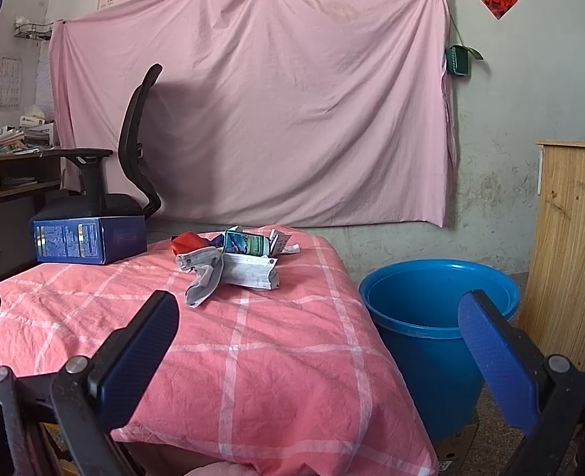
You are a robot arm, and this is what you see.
**Question:** Using depth, how far is the spot at (x=197, y=412) from the spot at (x=262, y=133)? Report lengths in mm.
**Answer:** 1206

**Question:** At which pixel can you see the round blue plastic bucket, and how far away, in mm? Don't guess: give "absent" if it isn't shown.
**Answer:** (x=431, y=331), 369 mm

**Question:** Farther one, the spot at (x=279, y=328) or the spot at (x=119, y=21)?
**Answer:** spot at (x=119, y=21)

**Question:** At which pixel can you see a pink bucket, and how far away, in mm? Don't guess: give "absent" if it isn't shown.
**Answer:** absent

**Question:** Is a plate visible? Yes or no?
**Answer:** No.

